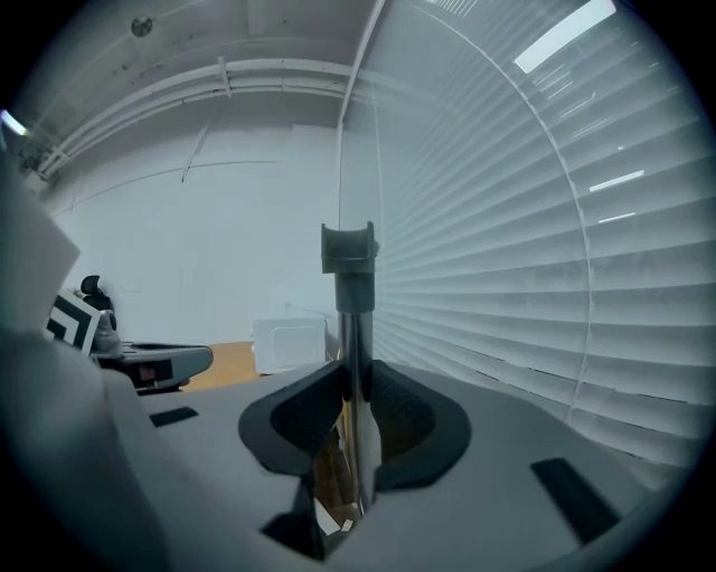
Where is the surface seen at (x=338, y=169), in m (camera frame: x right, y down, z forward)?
(-0.151, -0.724, 0.953)

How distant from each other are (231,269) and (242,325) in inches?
14.88

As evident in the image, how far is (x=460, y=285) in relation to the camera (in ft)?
0.594

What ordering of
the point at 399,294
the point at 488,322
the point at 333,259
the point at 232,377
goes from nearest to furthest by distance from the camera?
the point at 333,259, the point at 488,322, the point at 399,294, the point at 232,377

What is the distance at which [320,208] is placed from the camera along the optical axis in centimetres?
110.4

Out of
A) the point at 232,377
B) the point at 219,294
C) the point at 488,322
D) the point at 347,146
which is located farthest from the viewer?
the point at 219,294

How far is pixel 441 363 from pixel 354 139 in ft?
2.965

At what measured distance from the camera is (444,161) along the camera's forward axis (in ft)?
0.618

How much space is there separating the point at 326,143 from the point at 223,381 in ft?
5.563

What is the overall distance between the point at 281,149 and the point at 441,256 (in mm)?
1547

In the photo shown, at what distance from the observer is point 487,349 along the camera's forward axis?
0.463 feet

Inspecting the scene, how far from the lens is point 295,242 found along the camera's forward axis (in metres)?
1.075

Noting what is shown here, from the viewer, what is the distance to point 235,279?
96.7cm

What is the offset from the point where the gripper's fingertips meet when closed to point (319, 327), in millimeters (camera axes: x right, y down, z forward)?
(-167, 130, 559)

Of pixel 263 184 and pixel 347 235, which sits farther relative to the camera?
pixel 263 184

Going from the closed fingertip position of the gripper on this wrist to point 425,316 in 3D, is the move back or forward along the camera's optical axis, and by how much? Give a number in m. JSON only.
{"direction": "forward", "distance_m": 0.133}

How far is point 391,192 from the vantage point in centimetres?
34.4

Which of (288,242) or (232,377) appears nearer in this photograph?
(232,377)

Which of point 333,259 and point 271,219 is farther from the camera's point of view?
point 271,219

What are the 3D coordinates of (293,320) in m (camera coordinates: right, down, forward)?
(-0.261, 0.141, 0.612)

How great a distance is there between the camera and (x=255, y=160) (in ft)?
3.351

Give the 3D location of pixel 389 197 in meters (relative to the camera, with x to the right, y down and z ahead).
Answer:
(0.061, -0.191, 0.350)

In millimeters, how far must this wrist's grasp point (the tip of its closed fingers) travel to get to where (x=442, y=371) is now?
159

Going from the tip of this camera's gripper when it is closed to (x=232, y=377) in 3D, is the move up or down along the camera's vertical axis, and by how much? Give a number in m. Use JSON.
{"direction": "down", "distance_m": 0.325}

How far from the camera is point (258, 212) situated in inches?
40.09

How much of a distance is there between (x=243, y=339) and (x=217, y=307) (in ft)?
0.905

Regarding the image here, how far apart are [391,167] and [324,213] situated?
0.848 m
